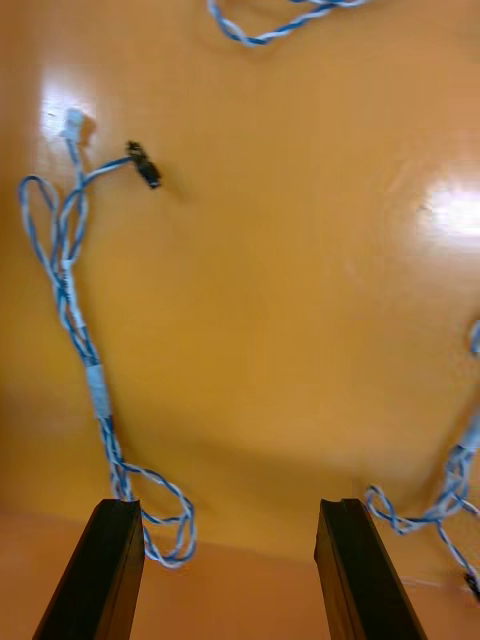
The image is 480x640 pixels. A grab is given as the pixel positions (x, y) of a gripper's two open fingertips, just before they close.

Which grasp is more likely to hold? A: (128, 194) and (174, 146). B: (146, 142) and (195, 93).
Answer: A

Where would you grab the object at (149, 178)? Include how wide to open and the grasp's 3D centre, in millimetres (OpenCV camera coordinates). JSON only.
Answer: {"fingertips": [[114, 193], [182, 139]], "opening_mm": 28, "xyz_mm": [-26, -48, 124]}

